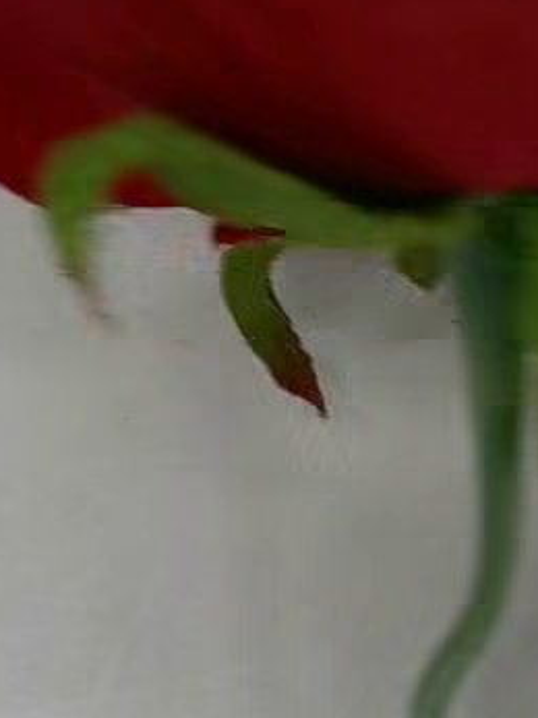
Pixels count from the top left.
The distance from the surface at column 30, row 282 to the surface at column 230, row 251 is 28 millimetres.
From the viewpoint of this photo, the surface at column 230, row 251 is 108 millimetres away.
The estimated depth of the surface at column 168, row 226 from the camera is 110 millimetres.
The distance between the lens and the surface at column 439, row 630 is 120 millimetres.
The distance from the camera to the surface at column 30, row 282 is 113 millimetres.
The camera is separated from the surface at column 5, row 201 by 111 millimetres.
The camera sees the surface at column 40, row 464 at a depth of 119 millimetres.
